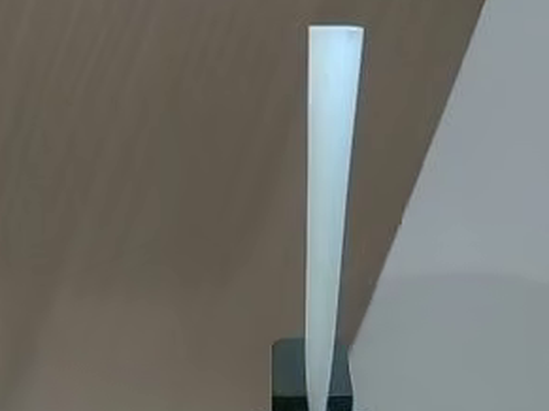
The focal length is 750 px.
The surface at column 127, row 121 appears at a camera distance of 42 cm.
From the surface at column 457, row 389 to the surface at column 180, row 80 it is 41 cm.
From where the picture was taken, the surface at column 457, row 389 is about 68 cm away.
In camera coordinates, the surface at column 331, row 357 has a depth of 16 cm.
In the depth comparison of the surface at column 478, row 21 and the surface at column 180, row 80, the closer one is the surface at column 180, row 80.
A string stretched from the surface at column 255, row 285 to the surface at column 89, row 347 would measure 16 cm.
The additional distance from the camera to the surface at column 255, row 285, beyond the surface at column 89, row 347, is 12 cm.
